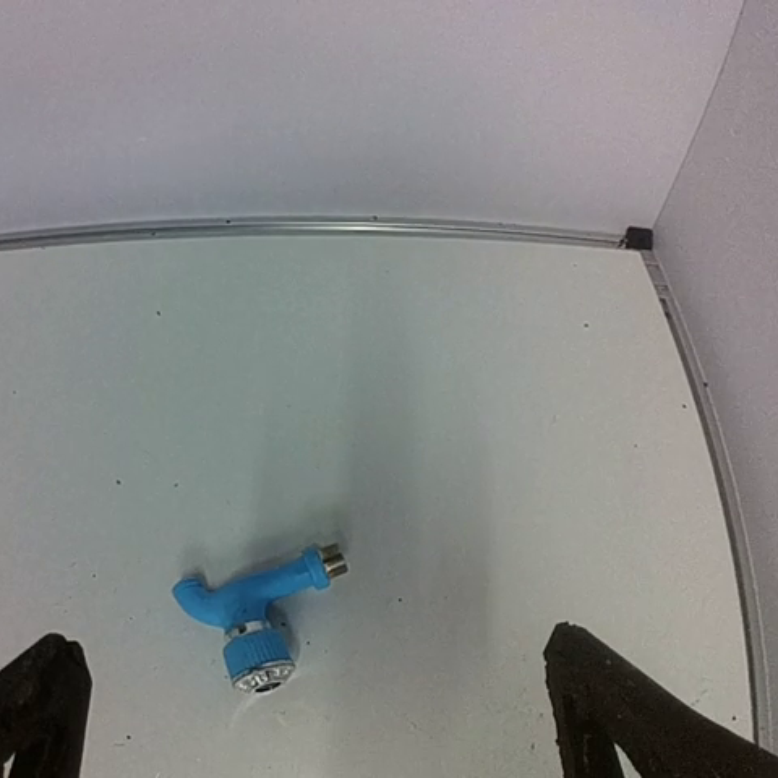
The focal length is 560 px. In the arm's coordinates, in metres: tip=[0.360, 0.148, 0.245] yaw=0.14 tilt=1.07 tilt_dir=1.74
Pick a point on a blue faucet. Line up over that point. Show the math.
Blue faucet: pixel (256, 657)
Spot straight below the gripper: (342, 710)
Offset right in the picture: about -0.046 m
Offset up in the picture: about 0.030 m
Picture right, in the arm's axes = (cos(yaw), sin(yaw)) = (cos(0.14), sin(0.14)) = (0.990, 0.140)
Picture up, in the arm's axes = (-sin(yaw), cos(yaw)) = (-0.140, 0.990)
Move = offset right * picture right + offset up * picture up = -0.046 * (0.990, 0.140) + 0.030 * (-0.140, 0.990) = (-0.050, 0.023) m
Goal = tip + move = (0.360, 0.148) + (-0.050, 0.023) = (0.310, 0.171) m
Length of the move = sqrt((-0.050)^2 + 0.023^2) = 0.055 m
Lined up to begin with (within 0.02 m)? 0.055 >= 0.02, so no
